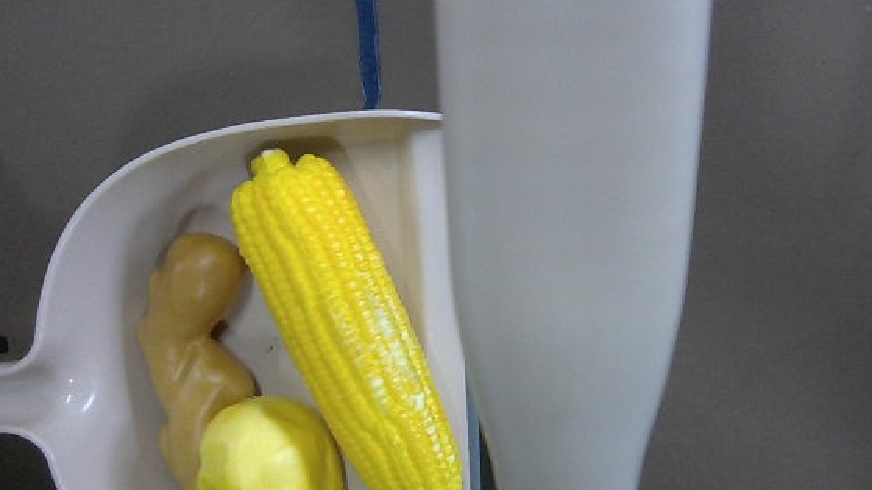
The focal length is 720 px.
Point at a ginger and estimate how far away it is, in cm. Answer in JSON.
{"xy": [200, 378], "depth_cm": 31.1}
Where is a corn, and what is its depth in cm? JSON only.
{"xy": [308, 245], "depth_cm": 28.1}
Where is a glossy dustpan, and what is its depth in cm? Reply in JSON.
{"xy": [78, 397], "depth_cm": 31.6}
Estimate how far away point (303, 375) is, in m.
0.291
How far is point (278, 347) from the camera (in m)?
0.320
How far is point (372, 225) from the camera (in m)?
0.309
